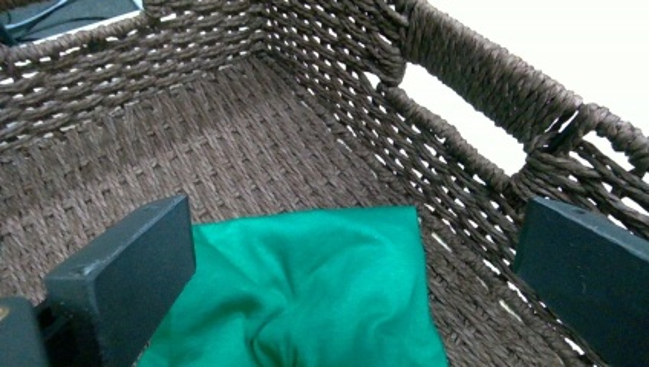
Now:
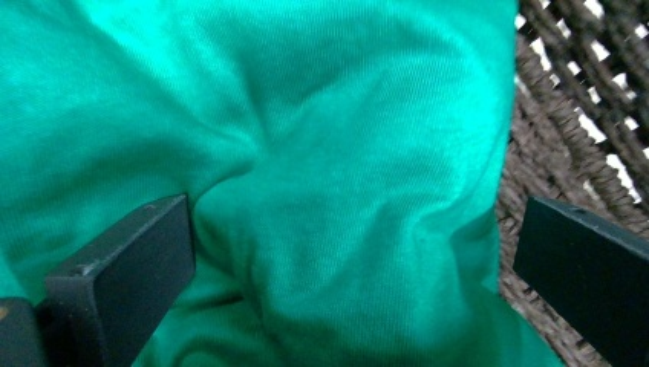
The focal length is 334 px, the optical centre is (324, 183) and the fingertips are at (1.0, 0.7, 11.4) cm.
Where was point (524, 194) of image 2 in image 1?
[460, 315]
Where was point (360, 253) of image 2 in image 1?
[351, 348]
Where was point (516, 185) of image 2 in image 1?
[452, 308]
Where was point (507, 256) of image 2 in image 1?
[457, 360]
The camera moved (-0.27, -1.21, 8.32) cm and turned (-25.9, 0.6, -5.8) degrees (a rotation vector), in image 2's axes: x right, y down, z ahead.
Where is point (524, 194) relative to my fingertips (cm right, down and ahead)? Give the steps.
Same point in image 1: (460, 315)
Lens distortion: small
Corrected for the turn = (460, 315) rotated by (25.9, -0.6, 5.8) degrees = (440, 169)
Disparity in x = 440 - 524 = -84 px
Pixels from centre = 440 - 324 = 116 px
Depth = (focal length * move right - pixels from centre * move ahead) / disparity = (334 * (-0.27) - 116 * 8.32) / (-84) = (-90.18 - 965.12) / (-84) = -1055.3 / (-84) = 12.6 cm
Right of the camera = (x - centre x) * depth / focal length = (524 - 324) * 12.6 / 334 = 7.5 cm
Down from the camera = (y - centre y) * depth / focal length = (194 - 183) * 12.6 / 334 = 0.4 cm
From the fingertips = (right, down, depth) - fingertips = (7.5, 0.4, 12.6) - (1.0, 0.7, 11.4) = (6.5, -0.3, 1.2) cm
Between the fingers? no
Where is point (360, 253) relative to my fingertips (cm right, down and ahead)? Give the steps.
Same point in image 1: (351, 348)
Lens distortion: small
Corrected for the turn = (351, 348) rotated by (25.9, -0.6, 5.8) degrees = (337, 187)
Disparity in y = 187 - 253 = -66 px
Pixels from centre = 187 - 183 = 4 px
Depth = (focal length * move down - pixels from centre * move ahead) / disparity = (334 * (-1.21) - 4 * 8.32) / (-66) = (-404.14 - 33.28) / (-66) = -437.42 / (-66) = 6.6 cm
Right of the camera = (x - centre x) * depth / focal length = (360 - 324) * 6.6 / 334 = 0.7 cm
Down from the camera = (y - centre y) * depth / focal length = (253 - 183) * 6.6 / 334 = 1.4 cm
From the fingertips = (right, down, depth) - fingertips = (0.7, 1.4, 6.6) - (1.0, 0.7, 11.4) = (-0.3, 0.7, -4.8) cm
Between the fingers? maybe
